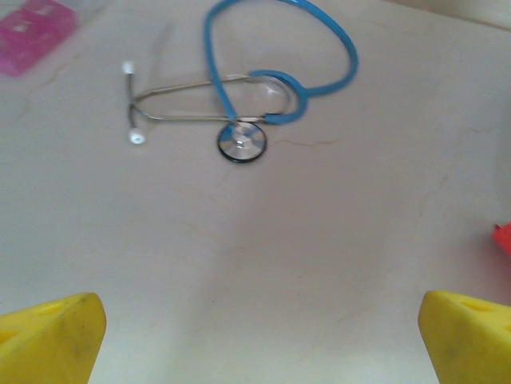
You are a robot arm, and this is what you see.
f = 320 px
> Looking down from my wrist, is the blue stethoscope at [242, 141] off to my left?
Yes
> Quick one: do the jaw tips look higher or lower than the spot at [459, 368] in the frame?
Higher
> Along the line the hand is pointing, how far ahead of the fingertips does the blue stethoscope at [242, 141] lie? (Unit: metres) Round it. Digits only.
0.21
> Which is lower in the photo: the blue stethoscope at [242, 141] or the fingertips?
The fingertips
